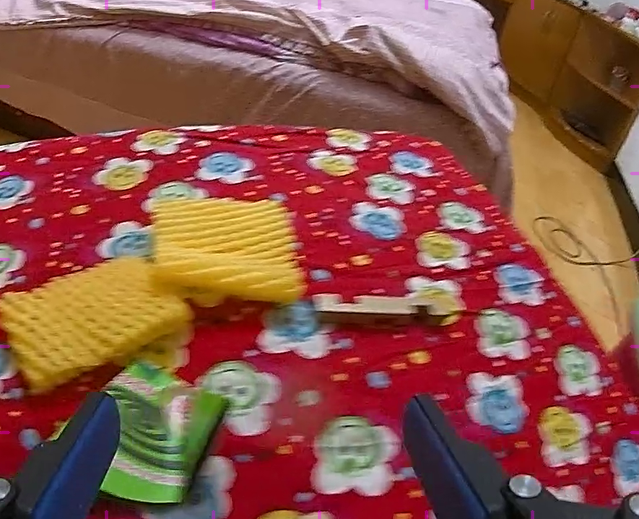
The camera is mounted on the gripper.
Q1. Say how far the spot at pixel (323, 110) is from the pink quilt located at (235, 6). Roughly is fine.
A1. roughly 13 in

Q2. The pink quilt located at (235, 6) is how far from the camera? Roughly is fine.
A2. The depth is 34 in.

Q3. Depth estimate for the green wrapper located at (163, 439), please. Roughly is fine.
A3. Somewhere near 6 in.

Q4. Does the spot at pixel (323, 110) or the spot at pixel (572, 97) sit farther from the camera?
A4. The spot at pixel (572, 97), I'd say.

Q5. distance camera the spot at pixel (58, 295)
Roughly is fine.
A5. Somewhere near 7 in.

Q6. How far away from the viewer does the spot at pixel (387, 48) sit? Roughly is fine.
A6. Maybe 30 in.

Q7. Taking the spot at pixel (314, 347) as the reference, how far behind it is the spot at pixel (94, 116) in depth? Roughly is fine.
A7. My estimate is 31 in.

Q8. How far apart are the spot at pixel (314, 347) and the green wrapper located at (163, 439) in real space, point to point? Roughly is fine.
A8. That's roughly 3 in.

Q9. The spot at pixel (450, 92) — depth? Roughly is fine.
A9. The depth is 29 in.

